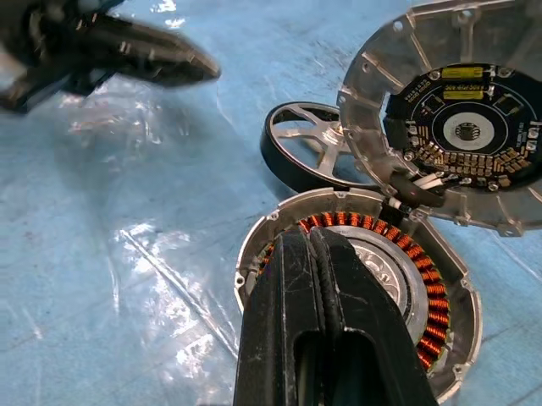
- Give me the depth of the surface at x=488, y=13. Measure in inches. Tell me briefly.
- Estimated at 3.4 inches.
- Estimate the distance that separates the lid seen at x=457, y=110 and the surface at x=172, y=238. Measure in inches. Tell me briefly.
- Around 5.7 inches.
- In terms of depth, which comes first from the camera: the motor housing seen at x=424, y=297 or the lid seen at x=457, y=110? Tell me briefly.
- The lid is closer.
